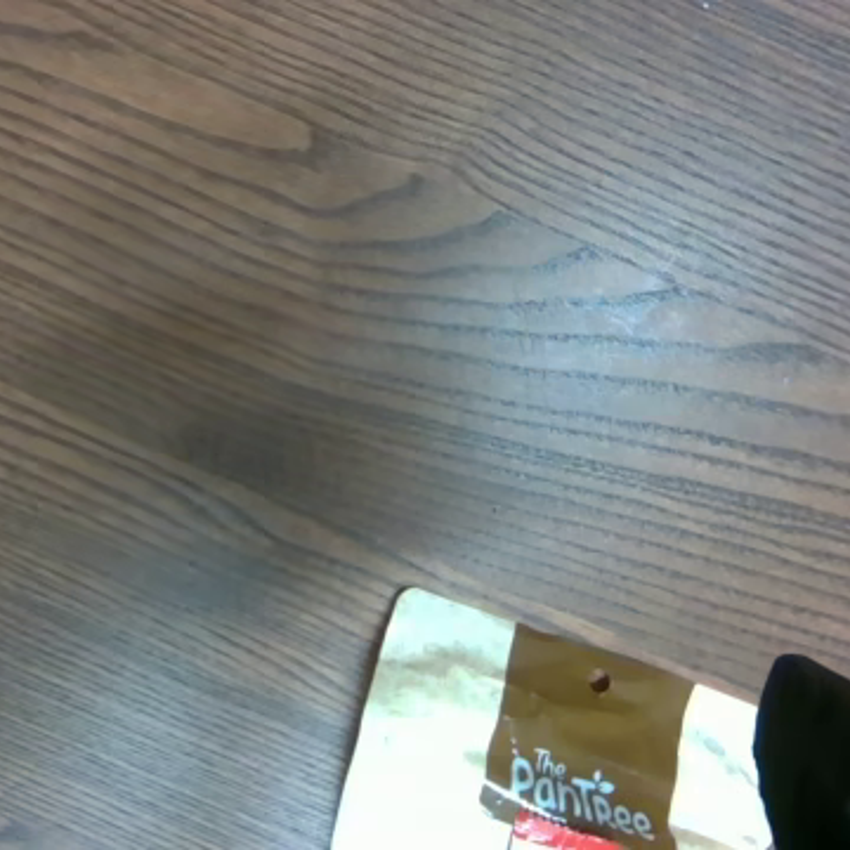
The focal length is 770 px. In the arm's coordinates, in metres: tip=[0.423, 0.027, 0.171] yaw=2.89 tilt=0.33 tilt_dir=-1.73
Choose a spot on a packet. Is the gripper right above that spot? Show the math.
Packet: at (541, 744)
Spot straight below the gripper: (358, 462)
Gap right in the image ≈ 0.064 m
Gap up in the image ≈ -0.095 m
Image right, in the arm's axes = (cos(yaw), sin(yaw)) = (cos(2.89), sin(2.89)) = (-0.969, 0.249)
Image up, in the arm's axes = (-sin(yaw), cos(yaw)) = (-0.249, -0.969)
Move = gap right × image right + gap up × image up = 0.064 × (-0.969, 0.249) + (-0.095) × (-0.249, -0.969) = (-0.038, 0.108) m
Target = tip + move = (0.423, 0.027) + (-0.038, 0.108) = (0.385, 0.135) m
Distance to move = √((-0.038)² + 0.108²) = 0.114 m
Lined up (within 0.02 m)? 0.114 ≥ 0.02, so no
